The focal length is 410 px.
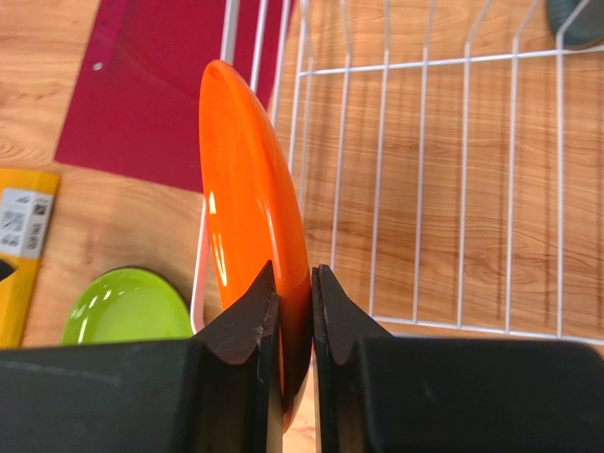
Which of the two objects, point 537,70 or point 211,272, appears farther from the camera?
point 211,272

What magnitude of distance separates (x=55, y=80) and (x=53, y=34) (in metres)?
0.06

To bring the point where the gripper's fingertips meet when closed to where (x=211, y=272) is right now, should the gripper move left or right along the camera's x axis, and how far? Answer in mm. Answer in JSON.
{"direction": "left", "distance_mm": 79}

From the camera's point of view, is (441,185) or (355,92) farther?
(355,92)

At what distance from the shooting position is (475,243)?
0.973ft

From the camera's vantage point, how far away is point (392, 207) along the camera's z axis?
321mm

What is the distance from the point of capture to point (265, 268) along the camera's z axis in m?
0.13

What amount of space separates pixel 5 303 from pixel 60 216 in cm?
10.6

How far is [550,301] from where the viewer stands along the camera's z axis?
276 mm

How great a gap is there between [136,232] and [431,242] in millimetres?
279

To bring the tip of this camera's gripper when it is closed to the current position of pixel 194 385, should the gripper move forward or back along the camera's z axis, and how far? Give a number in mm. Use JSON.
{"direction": "back", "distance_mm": 113}

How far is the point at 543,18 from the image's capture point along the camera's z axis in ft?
0.99

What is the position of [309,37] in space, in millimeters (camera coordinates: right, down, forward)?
(6, -169, 361)

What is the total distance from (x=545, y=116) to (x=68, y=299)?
1.530ft

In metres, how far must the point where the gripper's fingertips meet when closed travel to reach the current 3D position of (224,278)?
0.08

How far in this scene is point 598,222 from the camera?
0.895 feet

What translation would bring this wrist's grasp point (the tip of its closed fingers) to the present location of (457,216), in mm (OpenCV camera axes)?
(118, -24, 154)

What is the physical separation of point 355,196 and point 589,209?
16.3cm

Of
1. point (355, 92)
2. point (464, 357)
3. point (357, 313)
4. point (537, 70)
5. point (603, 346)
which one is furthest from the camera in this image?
point (355, 92)

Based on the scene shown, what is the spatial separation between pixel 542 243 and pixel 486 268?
0.133ft

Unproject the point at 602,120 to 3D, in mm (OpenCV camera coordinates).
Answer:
(209, -74, 280)

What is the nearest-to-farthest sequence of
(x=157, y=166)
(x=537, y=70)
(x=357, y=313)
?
(x=357, y=313)
(x=537, y=70)
(x=157, y=166)

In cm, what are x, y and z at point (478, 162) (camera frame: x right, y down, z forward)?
(13.2, -4.8, 30.3)

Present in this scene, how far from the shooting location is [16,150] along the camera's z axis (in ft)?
1.57

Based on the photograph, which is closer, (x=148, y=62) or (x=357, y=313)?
(x=357, y=313)

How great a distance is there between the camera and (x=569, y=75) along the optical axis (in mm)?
290

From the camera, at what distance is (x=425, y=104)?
0.32 metres
